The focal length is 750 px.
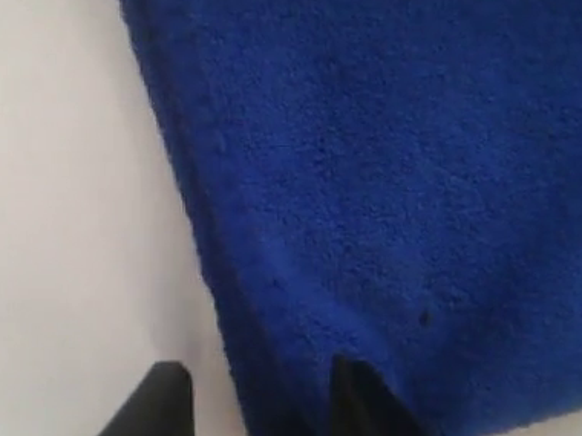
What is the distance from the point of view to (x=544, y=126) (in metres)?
0.139

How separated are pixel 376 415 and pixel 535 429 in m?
0.065

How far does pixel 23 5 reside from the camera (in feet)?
0.395

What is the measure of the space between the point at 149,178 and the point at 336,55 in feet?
0.125

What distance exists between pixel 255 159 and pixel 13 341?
0.164 ft

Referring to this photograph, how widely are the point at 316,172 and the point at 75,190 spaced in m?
0.041

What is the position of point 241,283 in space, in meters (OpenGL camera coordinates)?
(-0.008, -0.011, -0.127)

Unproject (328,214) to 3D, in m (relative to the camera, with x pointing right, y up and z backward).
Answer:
(0.006, 0.001, -0.129)

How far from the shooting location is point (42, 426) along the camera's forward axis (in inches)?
4.89

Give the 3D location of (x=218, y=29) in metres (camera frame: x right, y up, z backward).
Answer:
(-0.012, 0.031, -0.122)

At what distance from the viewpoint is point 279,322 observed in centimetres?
12.7

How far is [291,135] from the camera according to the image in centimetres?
12.7

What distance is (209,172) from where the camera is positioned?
124 mm

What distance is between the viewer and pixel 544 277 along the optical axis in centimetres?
13.8

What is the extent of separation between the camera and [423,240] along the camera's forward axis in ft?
0.440

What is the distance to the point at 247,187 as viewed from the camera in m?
0.125
